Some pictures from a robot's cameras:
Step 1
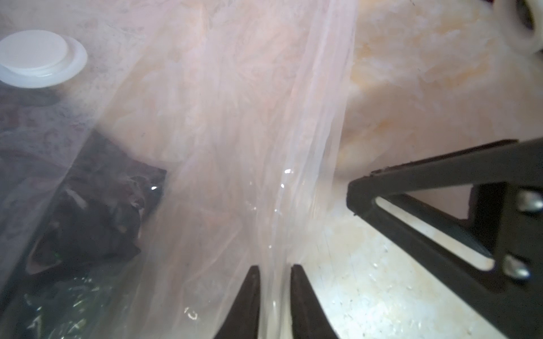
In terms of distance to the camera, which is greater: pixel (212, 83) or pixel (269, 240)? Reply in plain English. Pixel (212, 83).
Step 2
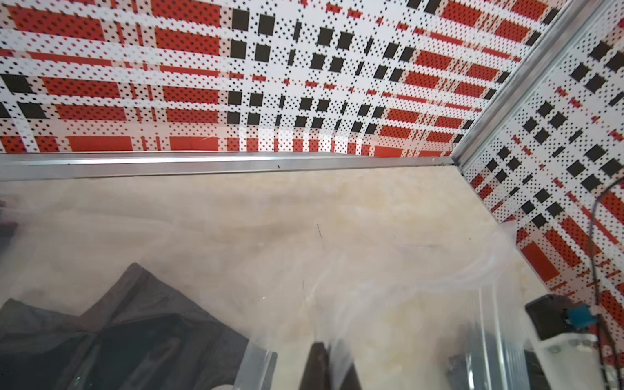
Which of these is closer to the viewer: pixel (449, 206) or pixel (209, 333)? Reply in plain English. Pixel (209, 333) is closest.
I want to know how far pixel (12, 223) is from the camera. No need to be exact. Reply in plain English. Roughly 11 inches from the viewpoint.
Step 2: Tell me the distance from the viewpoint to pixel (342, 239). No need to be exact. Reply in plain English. Pixel (342, 239) sits about 15 inches away.
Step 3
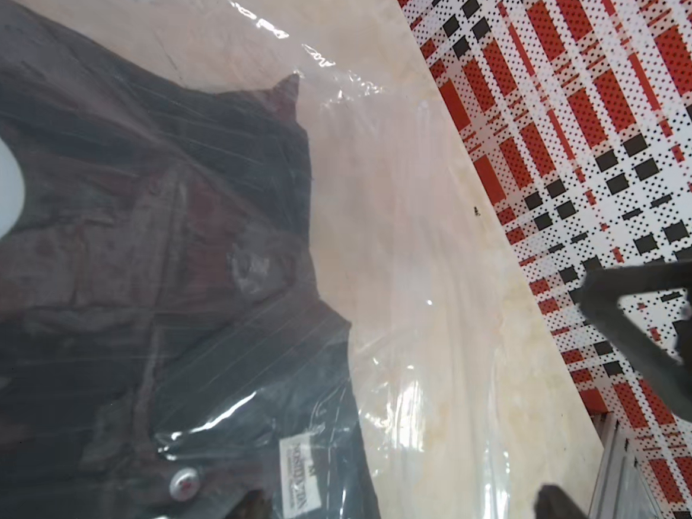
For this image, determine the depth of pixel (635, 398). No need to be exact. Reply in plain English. The camera is 20 inches from pixel (635, 398).
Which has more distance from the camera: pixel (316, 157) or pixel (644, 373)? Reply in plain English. Pixel (316, 157) is further.
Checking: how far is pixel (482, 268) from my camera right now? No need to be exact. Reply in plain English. Looks like 16 inches.
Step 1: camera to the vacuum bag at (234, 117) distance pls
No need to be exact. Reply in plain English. Its depth is about 6 inches.
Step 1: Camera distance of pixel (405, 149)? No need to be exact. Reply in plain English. It's 6 inches away.
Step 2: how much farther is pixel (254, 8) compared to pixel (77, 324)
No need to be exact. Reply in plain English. Estimated 3 inches.
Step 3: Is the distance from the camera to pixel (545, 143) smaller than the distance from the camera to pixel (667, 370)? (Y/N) N
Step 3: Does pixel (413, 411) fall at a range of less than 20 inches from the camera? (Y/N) Y
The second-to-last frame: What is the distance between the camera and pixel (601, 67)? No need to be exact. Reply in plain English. I'd say 16 inches.
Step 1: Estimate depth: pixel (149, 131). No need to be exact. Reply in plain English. Around 6 inches.
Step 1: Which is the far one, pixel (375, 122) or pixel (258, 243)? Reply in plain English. Pixel (375, 122) is farther.
